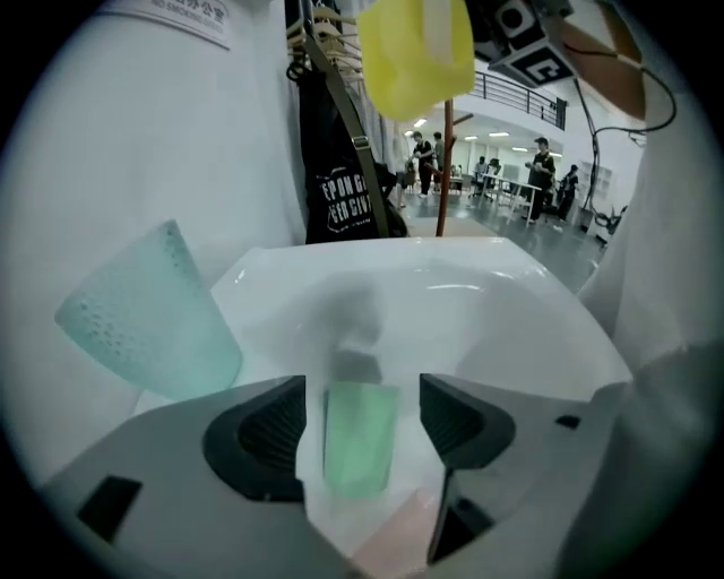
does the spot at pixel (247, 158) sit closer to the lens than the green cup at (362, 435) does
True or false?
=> False.
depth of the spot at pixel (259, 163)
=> The depth is 22.8cm.
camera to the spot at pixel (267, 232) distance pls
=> Roughly 27.5cm from the viewpoint.
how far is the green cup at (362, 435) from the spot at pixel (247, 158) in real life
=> About 38.7cm apart.
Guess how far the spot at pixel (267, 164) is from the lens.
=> The camera is 24.7cm from the spot at pixel (267, 164).
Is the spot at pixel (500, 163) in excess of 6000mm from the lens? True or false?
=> False.
